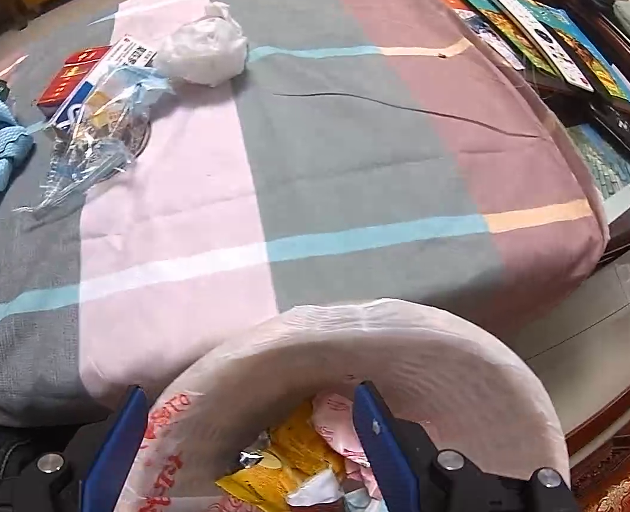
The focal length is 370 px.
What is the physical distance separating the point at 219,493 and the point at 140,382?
0.130 metres

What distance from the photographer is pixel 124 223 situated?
0.754 feet

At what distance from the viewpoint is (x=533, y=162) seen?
26.9 cm

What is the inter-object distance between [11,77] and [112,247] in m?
0.385

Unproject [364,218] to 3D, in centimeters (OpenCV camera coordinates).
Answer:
(3.2, -2.5, 23.7)

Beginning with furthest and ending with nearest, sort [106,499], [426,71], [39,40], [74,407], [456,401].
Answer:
[39,40] > [426,71] > [456,401] > [74,407] > [106,499]

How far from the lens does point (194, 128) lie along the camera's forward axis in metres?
0.269

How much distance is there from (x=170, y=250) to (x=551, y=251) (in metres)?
0.275

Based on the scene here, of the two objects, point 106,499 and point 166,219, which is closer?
point 106,499

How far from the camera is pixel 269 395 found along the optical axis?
24.0cm

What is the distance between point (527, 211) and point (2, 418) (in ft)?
1.398

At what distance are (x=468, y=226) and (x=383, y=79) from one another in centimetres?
15.6

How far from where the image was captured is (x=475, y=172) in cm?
26.0

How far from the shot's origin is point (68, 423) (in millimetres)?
201

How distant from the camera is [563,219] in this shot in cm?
24.8

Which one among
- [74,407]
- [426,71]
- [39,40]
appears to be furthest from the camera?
[39,40]

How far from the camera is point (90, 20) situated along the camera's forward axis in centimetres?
37.7

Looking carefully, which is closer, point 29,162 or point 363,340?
point 363,340

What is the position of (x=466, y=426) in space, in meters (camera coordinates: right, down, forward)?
(0.121, 0.125, 0.243)

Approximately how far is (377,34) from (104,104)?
0.280m

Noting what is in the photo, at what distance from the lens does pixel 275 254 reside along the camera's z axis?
22.3 cm

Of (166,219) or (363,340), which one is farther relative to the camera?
(166,219)

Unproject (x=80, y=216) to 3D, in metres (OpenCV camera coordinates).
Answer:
(-0.173, -0.034, 0.232)
